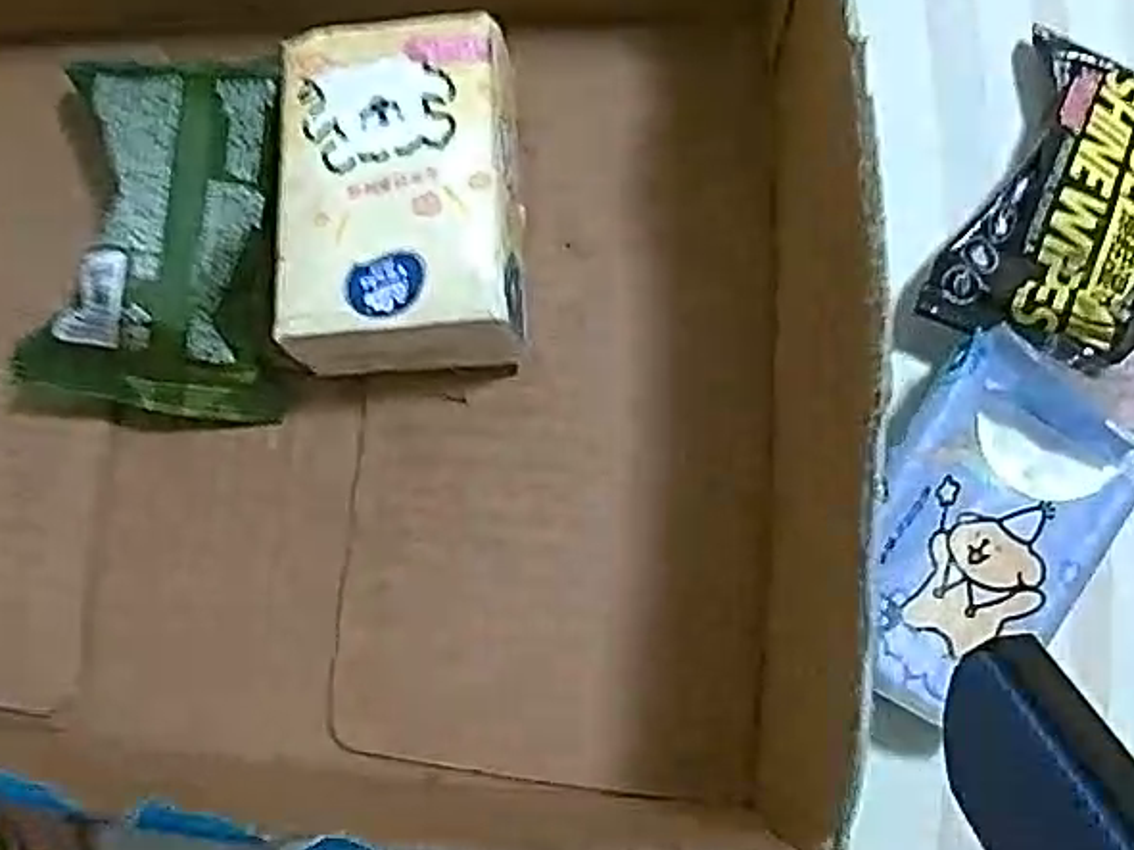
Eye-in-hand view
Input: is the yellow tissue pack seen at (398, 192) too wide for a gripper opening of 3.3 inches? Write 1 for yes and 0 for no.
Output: 0
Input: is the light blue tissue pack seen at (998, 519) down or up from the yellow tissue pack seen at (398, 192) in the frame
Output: down
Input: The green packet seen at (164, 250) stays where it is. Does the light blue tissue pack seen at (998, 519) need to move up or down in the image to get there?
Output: up
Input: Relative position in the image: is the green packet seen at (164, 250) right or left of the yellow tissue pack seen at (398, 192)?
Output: left
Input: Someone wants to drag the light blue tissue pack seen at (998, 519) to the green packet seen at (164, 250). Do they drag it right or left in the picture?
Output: left
